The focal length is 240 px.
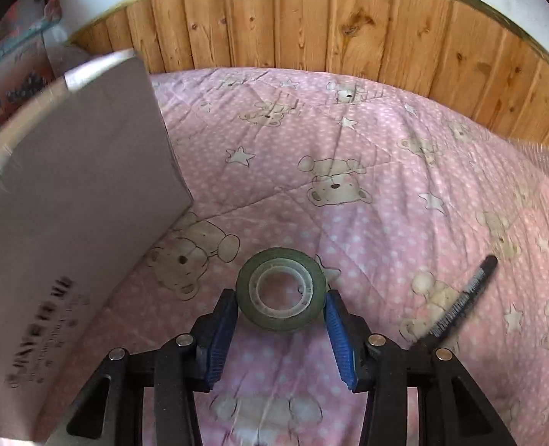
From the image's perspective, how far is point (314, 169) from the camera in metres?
0.192

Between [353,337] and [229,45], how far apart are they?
476mm

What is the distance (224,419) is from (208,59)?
1.738 feet

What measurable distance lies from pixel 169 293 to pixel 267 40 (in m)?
0.409

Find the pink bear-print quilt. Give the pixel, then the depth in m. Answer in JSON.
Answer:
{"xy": [357, 135], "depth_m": 0.223}

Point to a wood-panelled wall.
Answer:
(318, 24)

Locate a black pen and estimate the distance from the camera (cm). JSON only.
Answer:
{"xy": [459, 304], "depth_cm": 10.9}

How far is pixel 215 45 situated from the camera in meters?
0.348

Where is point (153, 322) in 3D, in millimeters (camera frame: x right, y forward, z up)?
(-75, 122, -60)

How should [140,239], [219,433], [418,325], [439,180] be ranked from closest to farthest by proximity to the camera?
[219,433], [418,325], [140,239], [439,180]

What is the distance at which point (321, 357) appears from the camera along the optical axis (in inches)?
4.30

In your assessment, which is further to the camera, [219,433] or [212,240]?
[212,240]

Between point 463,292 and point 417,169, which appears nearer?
point 463,292

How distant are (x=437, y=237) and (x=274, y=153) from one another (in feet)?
0.509

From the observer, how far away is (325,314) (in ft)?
0.378

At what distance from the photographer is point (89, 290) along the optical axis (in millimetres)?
109

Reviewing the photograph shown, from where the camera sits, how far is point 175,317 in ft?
0.409

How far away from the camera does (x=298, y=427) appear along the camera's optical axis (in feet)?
0.284

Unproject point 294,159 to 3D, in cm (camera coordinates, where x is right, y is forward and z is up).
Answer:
(1.7, 20.1, 5.6)

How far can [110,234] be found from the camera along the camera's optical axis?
0.115 meters
